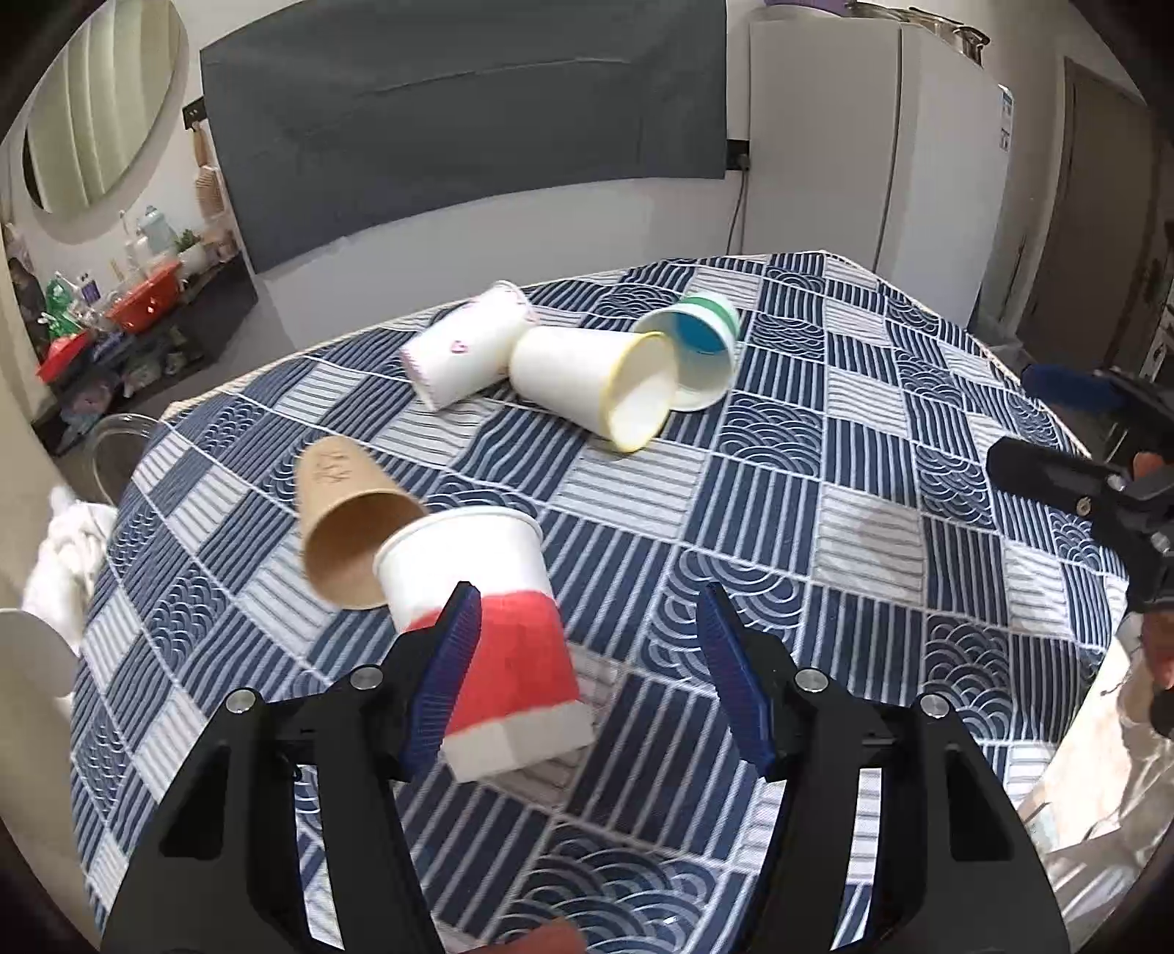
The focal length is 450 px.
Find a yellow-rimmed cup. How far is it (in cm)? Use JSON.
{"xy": [601, 395], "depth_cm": 23.8}
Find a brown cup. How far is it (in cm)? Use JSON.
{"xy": [348, 521], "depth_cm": 24.3}
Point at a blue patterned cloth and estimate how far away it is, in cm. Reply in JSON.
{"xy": [833, 492], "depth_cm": 25.1}
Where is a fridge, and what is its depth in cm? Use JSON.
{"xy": [882, 153], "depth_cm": 53.4}
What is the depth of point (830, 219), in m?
0.750
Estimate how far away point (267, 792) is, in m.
0.046
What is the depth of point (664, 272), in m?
0.454
